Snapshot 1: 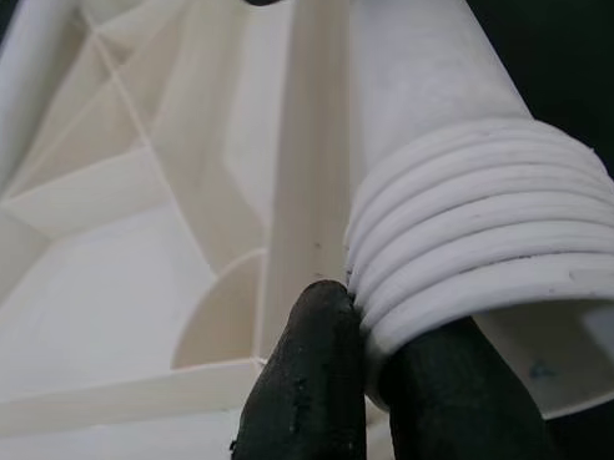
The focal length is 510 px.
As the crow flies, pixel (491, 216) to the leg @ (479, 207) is 0.002 m.
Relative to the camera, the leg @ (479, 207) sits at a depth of 0.068 m.
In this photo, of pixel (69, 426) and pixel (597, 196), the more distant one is pixel (69, 426).
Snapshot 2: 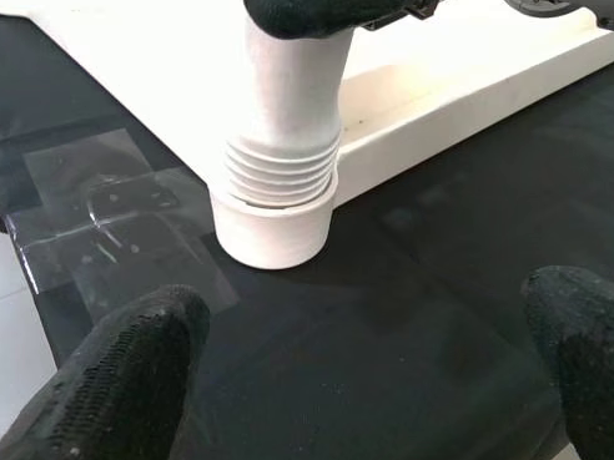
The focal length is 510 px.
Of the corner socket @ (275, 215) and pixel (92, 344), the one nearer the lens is pixel (92, 344).
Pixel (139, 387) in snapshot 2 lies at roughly 0.072 m from the camera.
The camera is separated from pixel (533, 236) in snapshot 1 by 0.063 m.
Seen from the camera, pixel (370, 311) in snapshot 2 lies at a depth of 0.257 m.
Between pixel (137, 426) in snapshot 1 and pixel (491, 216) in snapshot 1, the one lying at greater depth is pixel (137, 426) in snapshot 1.
